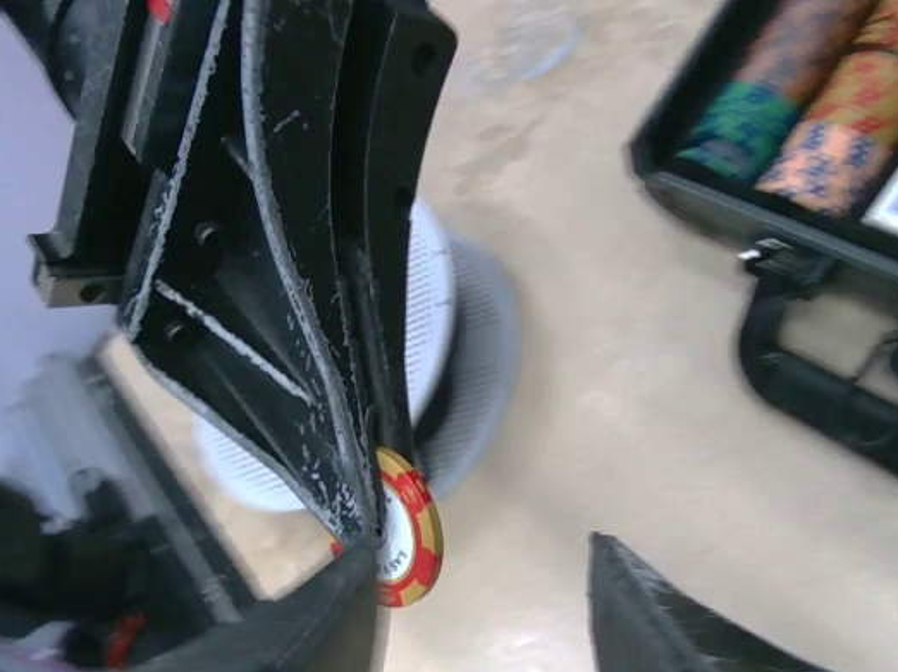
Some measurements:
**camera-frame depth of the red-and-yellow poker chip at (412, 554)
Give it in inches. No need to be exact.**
7 in

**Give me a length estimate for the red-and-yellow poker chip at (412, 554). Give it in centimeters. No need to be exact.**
3 cm

